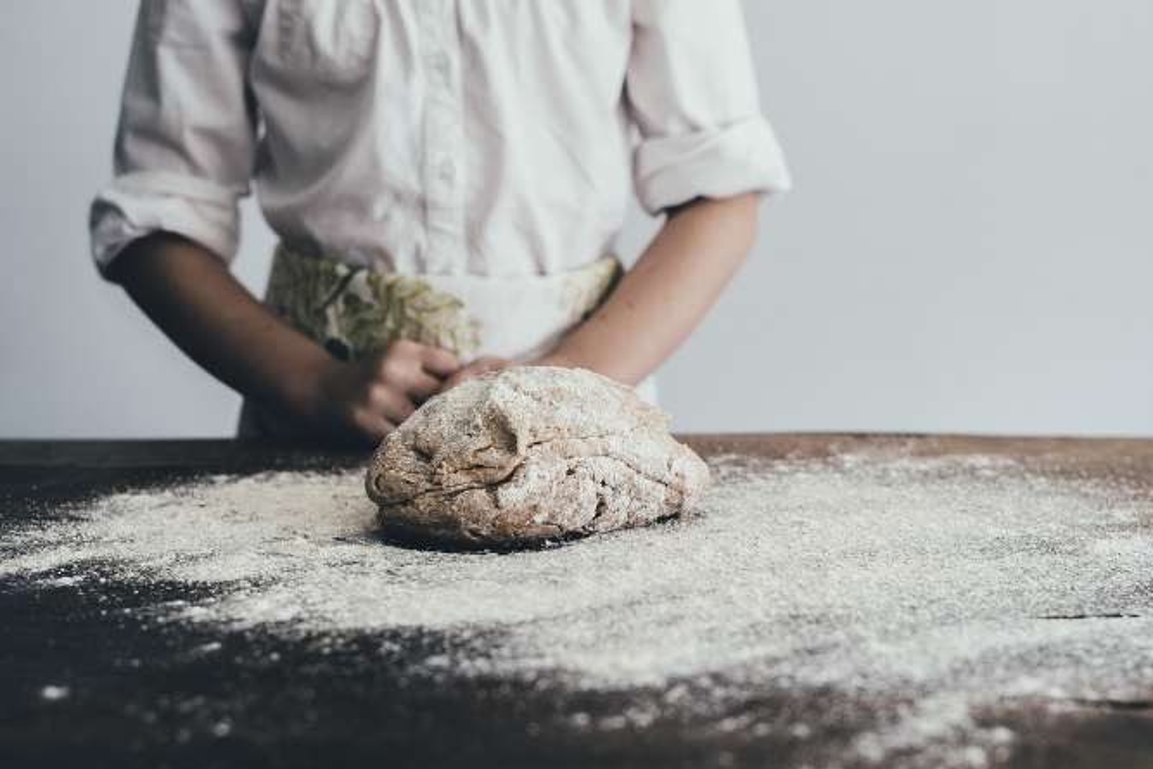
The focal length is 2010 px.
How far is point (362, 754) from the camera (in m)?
1.03
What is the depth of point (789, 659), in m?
1.13
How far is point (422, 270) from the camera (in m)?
1.78
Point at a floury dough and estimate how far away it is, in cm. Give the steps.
Position in the image: (531, 463)
Opposite edges: (369, 474), (694, 453)
Size in the image = √((694 - 369)² + (474 - 453)²) = 326 px
Physical size ≈ 22.0 cm
Depth = focal length · physical size / size in the image = 2010 · 22.0 / 326 = 135.6 cm
